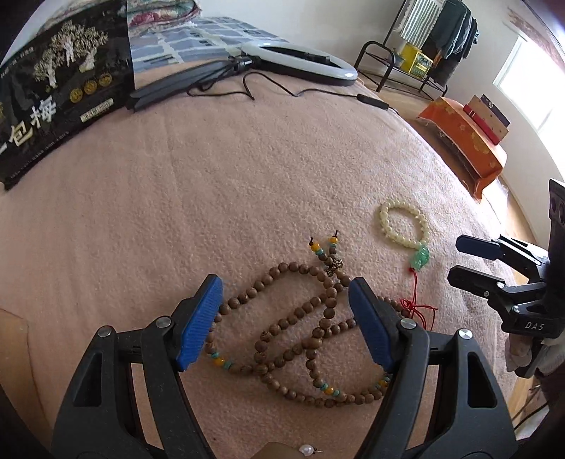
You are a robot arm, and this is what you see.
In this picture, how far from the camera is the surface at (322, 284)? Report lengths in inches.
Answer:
Roughly 5.5in
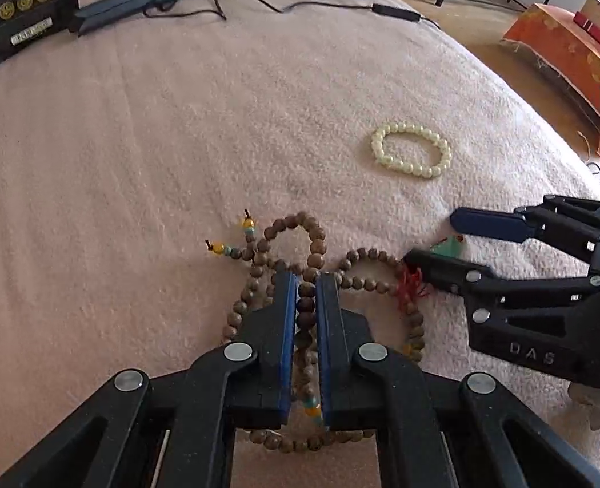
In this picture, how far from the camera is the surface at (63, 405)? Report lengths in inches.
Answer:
Roughly 4.7in
